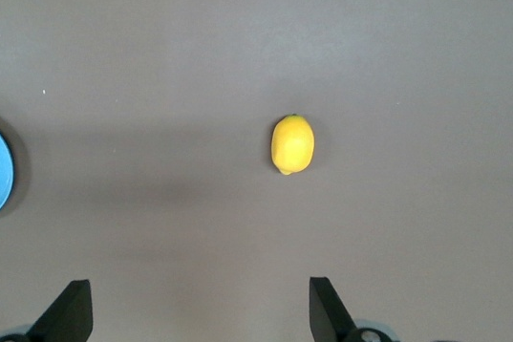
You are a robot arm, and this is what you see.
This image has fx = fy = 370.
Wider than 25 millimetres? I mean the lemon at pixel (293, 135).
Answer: Yep
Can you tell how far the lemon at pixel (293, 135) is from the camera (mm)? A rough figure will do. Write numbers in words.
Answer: Five hundred thirty millimetres
